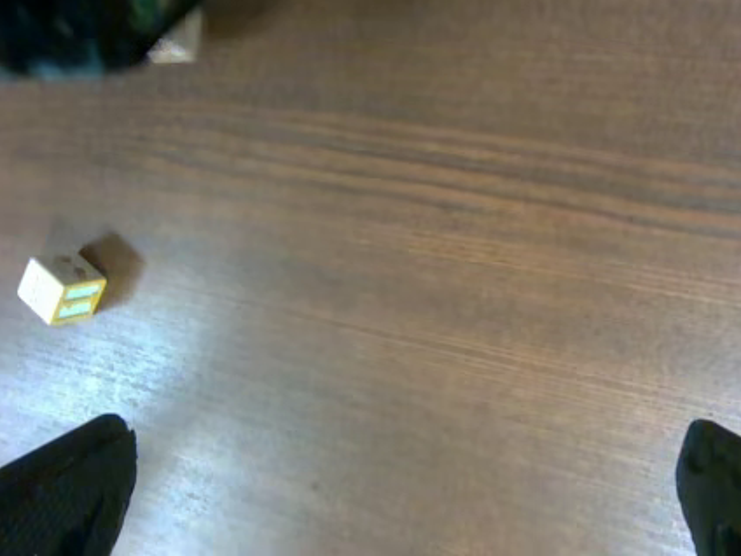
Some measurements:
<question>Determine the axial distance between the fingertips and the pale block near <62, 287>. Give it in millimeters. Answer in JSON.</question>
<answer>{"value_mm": 211}</answer>
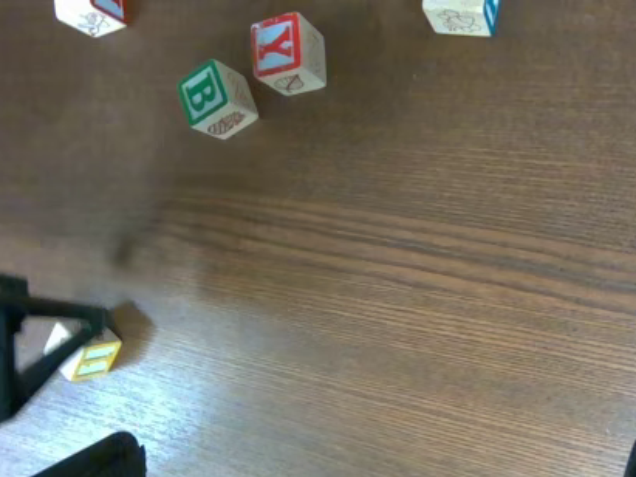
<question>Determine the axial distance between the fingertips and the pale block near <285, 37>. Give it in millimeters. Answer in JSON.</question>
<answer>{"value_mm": 231}</answer>
